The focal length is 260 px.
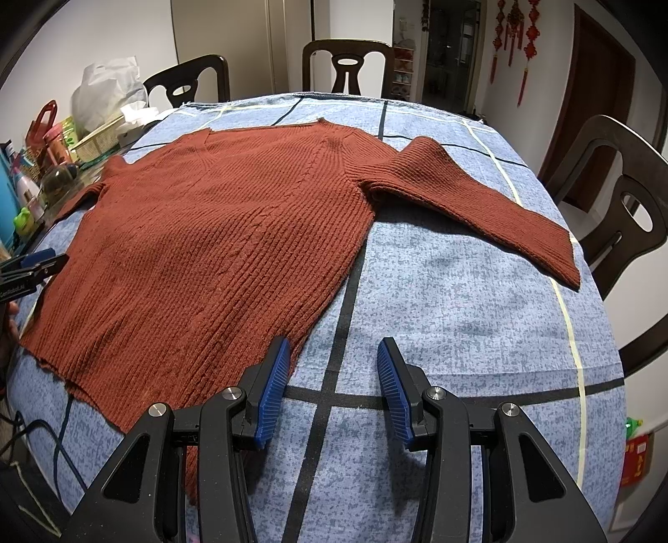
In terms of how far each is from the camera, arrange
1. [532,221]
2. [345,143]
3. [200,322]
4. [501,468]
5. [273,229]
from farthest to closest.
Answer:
[345,143] > [532,221] > [273,229] > [200,322] > [501,468]

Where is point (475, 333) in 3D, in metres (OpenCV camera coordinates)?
(0.081, 0.030, 0.126)

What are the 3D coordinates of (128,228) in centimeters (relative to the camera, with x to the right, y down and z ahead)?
(-17.7, -4.6, 17.0)

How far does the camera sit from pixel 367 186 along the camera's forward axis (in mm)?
188

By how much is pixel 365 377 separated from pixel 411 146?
195mm

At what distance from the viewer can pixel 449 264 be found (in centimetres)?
15.9

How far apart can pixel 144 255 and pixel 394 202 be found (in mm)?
196

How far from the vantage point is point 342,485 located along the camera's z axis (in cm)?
8.4

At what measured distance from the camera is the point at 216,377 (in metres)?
0.108

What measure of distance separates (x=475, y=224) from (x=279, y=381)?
0.171 m

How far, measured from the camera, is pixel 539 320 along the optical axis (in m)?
0.126

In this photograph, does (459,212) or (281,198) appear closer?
(459,212)

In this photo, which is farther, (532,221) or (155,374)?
(532,221)

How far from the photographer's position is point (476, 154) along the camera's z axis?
275mm

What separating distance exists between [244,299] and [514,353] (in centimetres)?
15.5

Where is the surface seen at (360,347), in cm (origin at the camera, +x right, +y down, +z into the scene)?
(1.4, 3.3, 12.6)

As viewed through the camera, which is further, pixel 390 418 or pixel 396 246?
pixel 396 246

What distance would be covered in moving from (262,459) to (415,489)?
2.72 inches

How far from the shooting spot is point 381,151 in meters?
0.254

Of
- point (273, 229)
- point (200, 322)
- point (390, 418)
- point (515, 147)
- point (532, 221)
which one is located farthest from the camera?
point (515, 147)

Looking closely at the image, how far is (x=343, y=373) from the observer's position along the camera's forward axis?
11.8 cm

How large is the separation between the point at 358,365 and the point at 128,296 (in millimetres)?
154

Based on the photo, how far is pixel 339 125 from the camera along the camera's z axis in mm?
305
